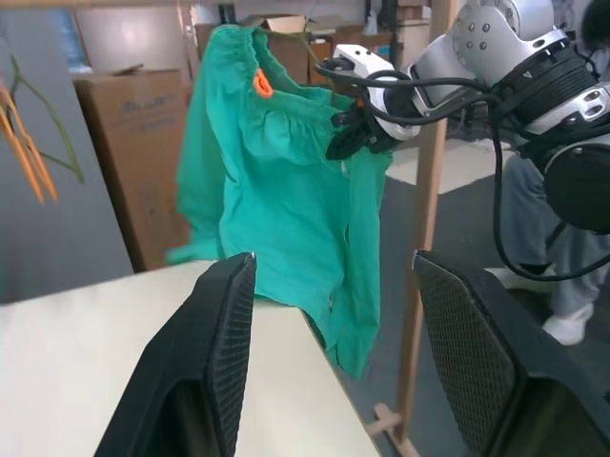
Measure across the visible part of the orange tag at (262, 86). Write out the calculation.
Physical size: about 3.0 cm
Endpoints: (256, 74), (267, 97)
Apparent size = sqrt((267 - 256)^2 + (97 - 74)^2) = 25 px
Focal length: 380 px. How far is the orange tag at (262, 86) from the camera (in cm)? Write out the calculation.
Distance from the camera = focal length * physical size / apparent size = 380 * 3.0 / 25 = 45.6 cm
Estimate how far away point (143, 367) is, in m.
0.064
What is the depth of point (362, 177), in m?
0.428
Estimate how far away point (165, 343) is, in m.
0.067
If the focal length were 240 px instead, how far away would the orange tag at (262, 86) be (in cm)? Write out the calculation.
Distance from the camera = focal length * physical size / apparent size = 240 * 3.0 / 25 = 28.8 cm
